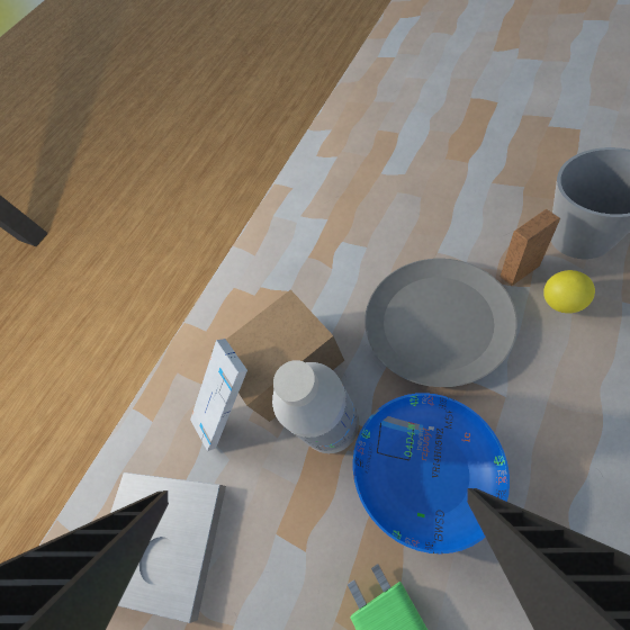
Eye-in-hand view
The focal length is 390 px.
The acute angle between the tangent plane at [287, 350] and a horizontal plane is 0 deg.
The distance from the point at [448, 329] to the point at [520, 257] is 0.093 metres.
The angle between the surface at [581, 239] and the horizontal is 81 deg.
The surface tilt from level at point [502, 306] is 26 deg.
